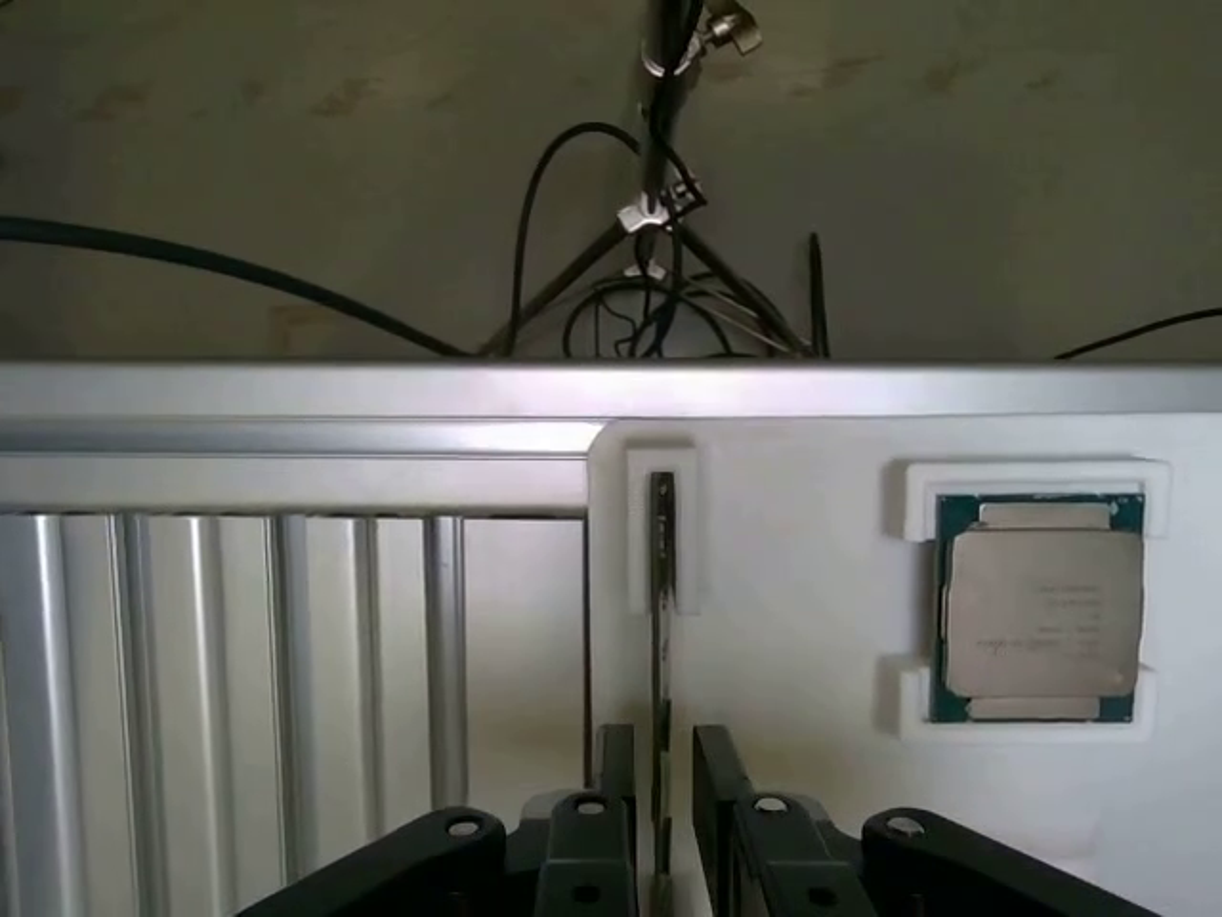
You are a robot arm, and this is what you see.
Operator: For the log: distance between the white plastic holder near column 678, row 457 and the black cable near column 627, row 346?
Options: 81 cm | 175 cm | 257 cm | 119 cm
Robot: 81 cm
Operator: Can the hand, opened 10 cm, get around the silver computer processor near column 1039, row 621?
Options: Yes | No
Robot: Yes
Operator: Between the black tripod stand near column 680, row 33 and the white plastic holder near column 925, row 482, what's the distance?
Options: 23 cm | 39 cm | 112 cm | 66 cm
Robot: 23 cm
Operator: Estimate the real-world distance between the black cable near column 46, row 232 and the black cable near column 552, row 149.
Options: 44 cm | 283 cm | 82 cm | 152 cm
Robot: 82 cm
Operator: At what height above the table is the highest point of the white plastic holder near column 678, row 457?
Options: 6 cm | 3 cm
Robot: 3 cm
